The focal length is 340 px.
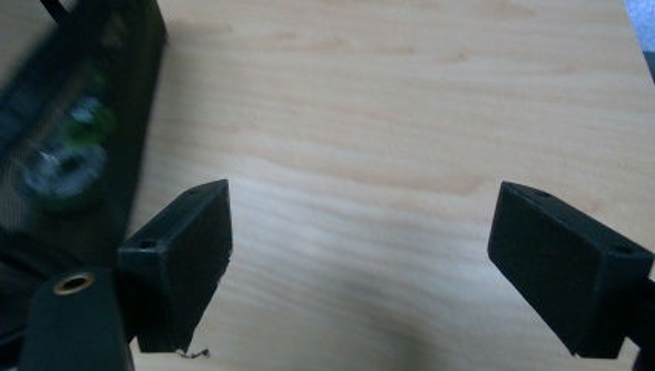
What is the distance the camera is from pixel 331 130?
0.187m

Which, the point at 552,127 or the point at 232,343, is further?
the point at 552,127

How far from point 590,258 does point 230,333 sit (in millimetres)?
120

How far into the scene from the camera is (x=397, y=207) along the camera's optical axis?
15.8cm

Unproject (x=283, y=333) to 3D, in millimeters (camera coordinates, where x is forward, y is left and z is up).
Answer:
(131, 17, -58)

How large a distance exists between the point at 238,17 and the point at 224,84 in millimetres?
78

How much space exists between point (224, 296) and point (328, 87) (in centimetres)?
13.3

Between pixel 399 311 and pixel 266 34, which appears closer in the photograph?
pixel 399 311

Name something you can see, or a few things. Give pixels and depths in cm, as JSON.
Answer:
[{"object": "pouch", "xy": [68, 147], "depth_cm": 11.9}]

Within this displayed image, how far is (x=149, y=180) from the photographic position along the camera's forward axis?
17.5 centimetres

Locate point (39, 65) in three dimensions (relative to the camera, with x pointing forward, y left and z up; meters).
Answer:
(0.110, 0.095, 0.039)

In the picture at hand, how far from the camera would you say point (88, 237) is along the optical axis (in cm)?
11.5

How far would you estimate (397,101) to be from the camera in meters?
0.197

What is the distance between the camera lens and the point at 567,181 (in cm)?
16.2

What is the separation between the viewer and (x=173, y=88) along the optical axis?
0.214 m

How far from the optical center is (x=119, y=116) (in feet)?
0.501

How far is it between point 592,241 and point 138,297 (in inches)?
3.50

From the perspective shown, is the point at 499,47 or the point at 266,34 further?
the point at 266,34
